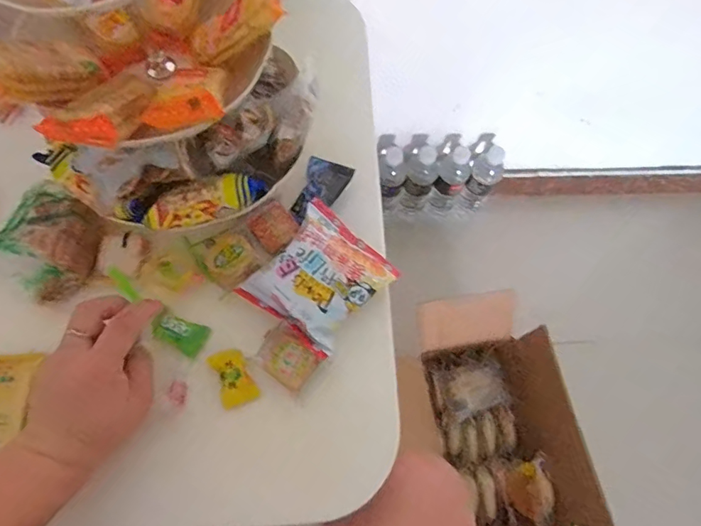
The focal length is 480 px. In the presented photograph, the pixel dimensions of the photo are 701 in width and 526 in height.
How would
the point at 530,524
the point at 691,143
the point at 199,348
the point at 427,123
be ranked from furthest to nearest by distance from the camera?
1. the point at 691,143
2. the point at 427,123
3. the point at 530,524
4. the point at 199,348

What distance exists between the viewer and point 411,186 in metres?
0.924

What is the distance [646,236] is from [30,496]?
120.8 centimetres

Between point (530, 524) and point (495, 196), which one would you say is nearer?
point (530, 524)

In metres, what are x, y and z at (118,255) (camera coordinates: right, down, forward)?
(-0.216, -0.007, 0.443)

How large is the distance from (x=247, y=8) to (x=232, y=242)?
0.195 meters

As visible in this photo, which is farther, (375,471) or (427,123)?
(427,123)

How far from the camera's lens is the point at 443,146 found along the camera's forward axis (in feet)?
3.046

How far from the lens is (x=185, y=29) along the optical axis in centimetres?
39.7

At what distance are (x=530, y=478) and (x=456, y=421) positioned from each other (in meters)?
0.137

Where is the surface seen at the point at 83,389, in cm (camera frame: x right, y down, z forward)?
(-18.4, 8.7, 32.7)

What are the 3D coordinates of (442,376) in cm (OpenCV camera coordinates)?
(16.2, 19.9, 83.4)

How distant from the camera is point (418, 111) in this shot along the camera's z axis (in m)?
0.886

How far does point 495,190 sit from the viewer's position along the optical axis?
3.482 ft

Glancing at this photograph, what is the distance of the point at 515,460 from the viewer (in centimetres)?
80.6

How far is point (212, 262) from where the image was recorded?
1.452 ft

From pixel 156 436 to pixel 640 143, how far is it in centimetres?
105.5

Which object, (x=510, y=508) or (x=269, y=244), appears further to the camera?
(x=510, y=508)

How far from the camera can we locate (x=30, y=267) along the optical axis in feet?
1.430

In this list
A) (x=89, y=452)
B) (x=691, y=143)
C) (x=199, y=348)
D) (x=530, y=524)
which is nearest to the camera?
(x=89, y=452)

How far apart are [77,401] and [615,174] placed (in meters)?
1.088

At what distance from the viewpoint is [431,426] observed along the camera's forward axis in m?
0.766

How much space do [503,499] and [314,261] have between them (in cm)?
60.8
